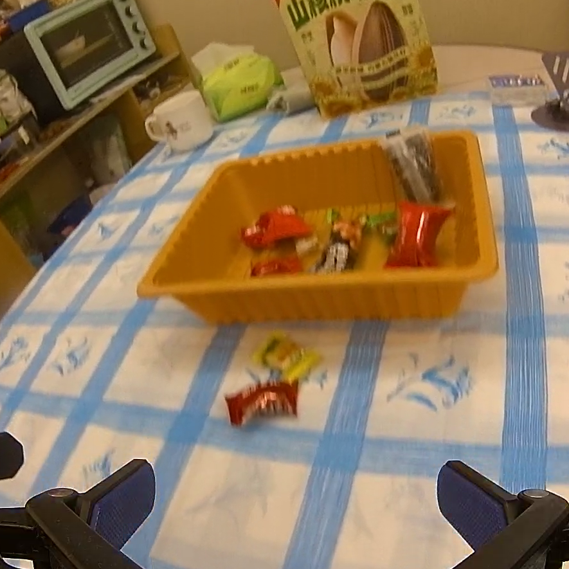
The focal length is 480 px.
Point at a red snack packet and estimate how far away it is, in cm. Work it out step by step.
Pixel: (267, 398)
Opposite edges: (227, 408), (297, 396)
Size in pixels = √((297 - 227)² + (408 - 396)²) = 71 px
Real size ≈ 5.0 cm
Depth = focal length × real size / size in pixels = 480 × 5.0 / 71 = 33.8 cm
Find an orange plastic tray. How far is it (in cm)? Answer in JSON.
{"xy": [202, 264], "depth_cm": 44.1}
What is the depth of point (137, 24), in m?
1.25
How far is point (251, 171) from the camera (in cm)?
48.8
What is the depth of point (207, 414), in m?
0.36
